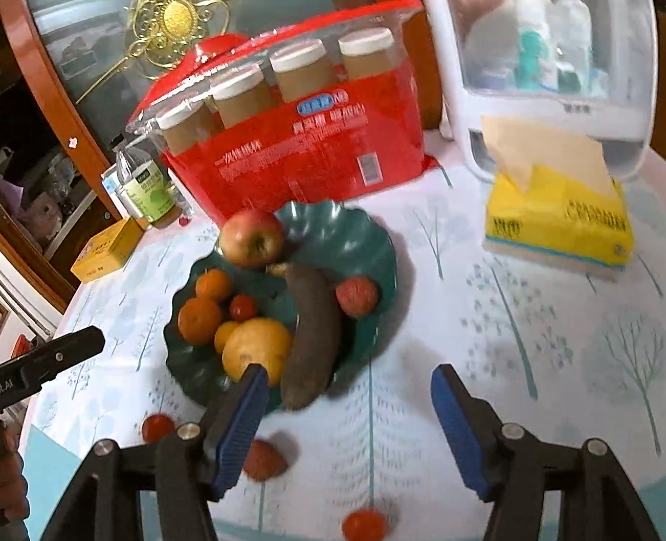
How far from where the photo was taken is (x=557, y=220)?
0.196m

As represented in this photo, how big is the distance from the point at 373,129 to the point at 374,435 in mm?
284

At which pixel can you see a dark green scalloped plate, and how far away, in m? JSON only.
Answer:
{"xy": [374, 242], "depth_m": 0.288}

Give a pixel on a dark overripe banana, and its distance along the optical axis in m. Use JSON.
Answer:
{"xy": [311, 334], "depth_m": 0.213}

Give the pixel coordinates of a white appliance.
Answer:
(538, 48)

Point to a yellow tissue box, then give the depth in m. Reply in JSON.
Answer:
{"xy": [558, 217], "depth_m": 0.195}

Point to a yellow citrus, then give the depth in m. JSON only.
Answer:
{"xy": [258, 347], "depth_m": 0.209}

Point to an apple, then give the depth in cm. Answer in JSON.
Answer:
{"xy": [252, 238], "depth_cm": 30.1}

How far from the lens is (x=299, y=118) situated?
0.284 meters

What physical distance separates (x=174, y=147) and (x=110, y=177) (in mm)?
398

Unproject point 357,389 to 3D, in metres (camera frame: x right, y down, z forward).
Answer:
(0.017, 0.088, 0.219)

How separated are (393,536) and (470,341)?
15.0cm

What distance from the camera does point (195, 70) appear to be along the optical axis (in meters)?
0.253

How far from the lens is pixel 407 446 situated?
179 mm

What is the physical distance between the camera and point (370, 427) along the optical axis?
0.644ft

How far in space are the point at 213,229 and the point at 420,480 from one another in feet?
1.389

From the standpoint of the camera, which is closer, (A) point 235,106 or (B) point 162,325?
(A) point 235,106

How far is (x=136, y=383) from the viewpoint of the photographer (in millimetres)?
293

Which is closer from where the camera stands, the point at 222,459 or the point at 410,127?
the point at 222,459

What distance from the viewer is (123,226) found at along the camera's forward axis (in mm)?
513

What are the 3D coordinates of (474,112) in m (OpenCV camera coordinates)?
(0.134, -0.155, 0.253)

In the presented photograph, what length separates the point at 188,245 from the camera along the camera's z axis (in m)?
0.448

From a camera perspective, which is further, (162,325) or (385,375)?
(162,325)
